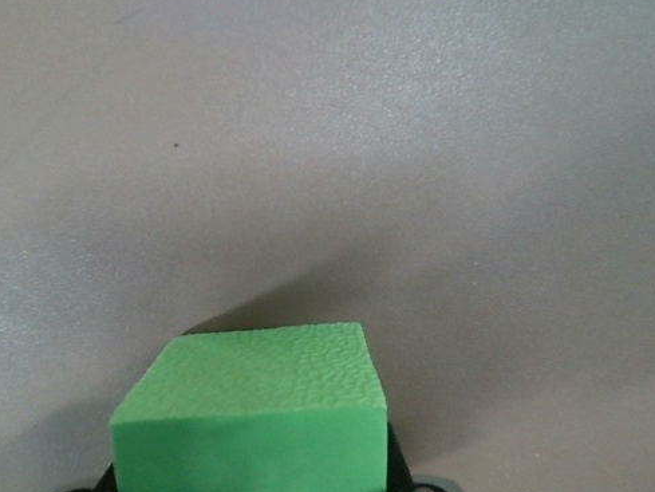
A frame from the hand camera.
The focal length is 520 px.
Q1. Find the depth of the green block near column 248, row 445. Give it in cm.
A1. About 10.9cm from the camera.

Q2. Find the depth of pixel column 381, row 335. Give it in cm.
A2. About 17.2cm from the camera.

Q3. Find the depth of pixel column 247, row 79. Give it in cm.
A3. About 15.9cm from the camera.

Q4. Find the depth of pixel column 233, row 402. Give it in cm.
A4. About 11.4cm from the camera.

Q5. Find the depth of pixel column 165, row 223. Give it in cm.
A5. About 16.4cm from the camera.

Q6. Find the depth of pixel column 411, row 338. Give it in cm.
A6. About 17.2cm from the camera.

